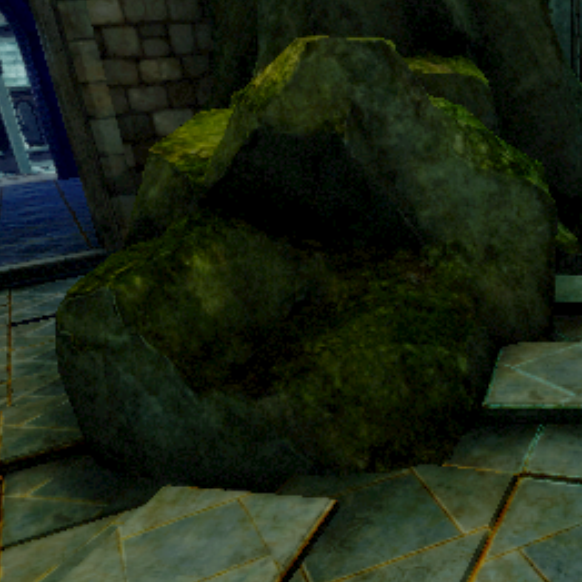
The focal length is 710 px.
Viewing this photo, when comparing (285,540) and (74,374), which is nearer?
(285,540)

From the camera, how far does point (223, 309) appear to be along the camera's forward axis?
4.53 m

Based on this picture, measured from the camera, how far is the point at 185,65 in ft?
33.1

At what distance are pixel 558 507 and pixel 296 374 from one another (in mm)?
1658

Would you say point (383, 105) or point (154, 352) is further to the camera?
point (383, 105)

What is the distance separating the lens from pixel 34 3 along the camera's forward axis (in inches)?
380

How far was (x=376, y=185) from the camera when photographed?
498cm

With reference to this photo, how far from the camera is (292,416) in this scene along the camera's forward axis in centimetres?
397

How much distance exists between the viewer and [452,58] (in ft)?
24.3

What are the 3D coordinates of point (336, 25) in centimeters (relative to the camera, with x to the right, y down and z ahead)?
(49, -235, 681)

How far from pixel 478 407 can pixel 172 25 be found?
24.3 feet

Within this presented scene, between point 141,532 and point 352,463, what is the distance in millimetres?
1097

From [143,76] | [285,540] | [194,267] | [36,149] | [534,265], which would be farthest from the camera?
[36,149]

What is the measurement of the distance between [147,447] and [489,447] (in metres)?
2.01

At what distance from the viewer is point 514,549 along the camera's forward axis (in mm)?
2940

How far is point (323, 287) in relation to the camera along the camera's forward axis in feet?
15.8

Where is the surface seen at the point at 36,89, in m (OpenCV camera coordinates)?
(-5.88, -4.74, 20.02)

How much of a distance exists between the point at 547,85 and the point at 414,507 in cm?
605

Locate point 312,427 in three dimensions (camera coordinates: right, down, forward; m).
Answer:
(0.14, 0.77, 3.95)

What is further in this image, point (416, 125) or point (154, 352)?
point (416, 125)

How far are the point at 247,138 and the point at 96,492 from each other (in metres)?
2.45

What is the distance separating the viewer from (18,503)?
14.6 ft

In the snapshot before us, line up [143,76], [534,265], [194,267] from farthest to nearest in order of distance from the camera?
[143,76], [534,265], [194,267]
